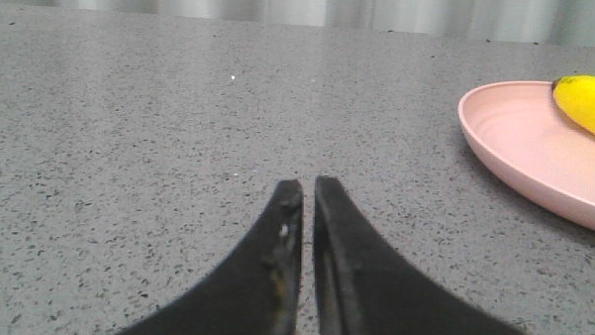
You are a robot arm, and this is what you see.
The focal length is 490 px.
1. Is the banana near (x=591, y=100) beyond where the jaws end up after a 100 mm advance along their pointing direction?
yes
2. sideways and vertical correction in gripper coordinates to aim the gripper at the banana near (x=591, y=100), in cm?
Shift 21.2 cm to the right and 5.7 cm down.
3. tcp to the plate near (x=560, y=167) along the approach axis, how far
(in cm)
Estimated 19.3 cm.
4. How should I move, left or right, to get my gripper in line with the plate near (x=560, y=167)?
My answer: right.
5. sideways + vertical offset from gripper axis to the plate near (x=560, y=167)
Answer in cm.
Aligning the claw with the plate near (x=560, y=167) in the end effector's frame takes 17.3 cm to the right and 8.7 cm down.
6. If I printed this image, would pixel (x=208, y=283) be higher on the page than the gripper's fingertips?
No.
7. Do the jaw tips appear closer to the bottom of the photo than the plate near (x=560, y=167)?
Yes.
